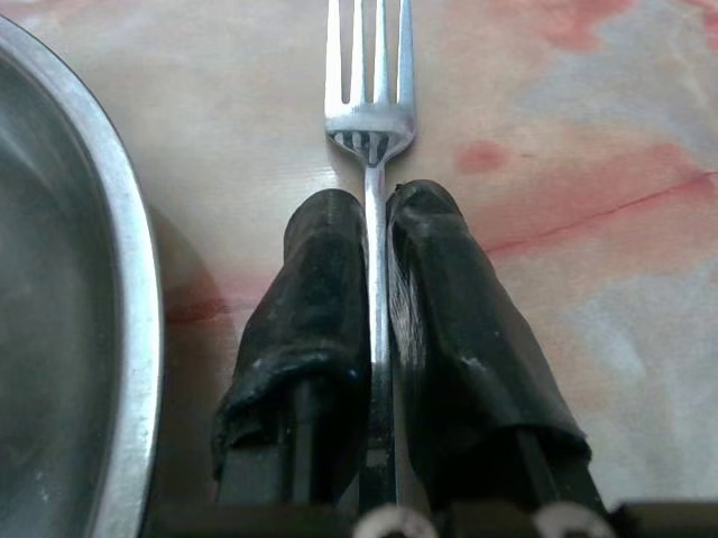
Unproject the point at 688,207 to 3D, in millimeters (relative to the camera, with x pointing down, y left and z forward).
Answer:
(-14, -83, 110)

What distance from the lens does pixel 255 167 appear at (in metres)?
0.112

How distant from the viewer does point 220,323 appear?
3.70 inches

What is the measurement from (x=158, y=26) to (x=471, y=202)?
0.108 m

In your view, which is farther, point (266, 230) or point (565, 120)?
point (565, 120)

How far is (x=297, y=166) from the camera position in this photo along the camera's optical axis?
0.113 m

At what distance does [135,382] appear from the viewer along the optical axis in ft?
0.197

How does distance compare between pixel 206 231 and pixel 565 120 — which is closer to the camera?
pixel 206 231

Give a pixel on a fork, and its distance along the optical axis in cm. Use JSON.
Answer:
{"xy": [371, 120], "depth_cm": 11.5}

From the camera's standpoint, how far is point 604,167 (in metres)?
0.116

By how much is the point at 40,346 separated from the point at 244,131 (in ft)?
0.222

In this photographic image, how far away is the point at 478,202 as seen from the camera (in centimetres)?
11.1

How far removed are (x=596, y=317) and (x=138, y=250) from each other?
0.298ft

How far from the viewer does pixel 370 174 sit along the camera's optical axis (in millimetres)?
110

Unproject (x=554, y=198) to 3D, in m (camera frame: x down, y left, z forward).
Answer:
(-0.016, -0.051, 0.112)

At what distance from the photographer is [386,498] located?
0.073 meters
